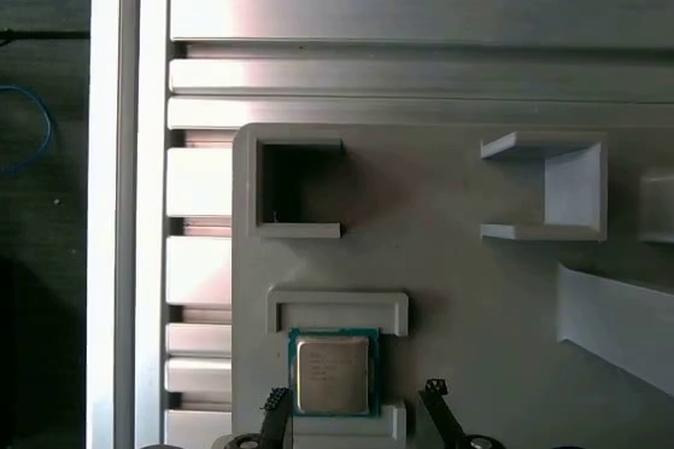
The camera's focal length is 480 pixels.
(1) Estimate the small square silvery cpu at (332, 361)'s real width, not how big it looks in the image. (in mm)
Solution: 35 millimetres
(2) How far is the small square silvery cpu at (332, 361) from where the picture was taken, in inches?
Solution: 7.7 inches
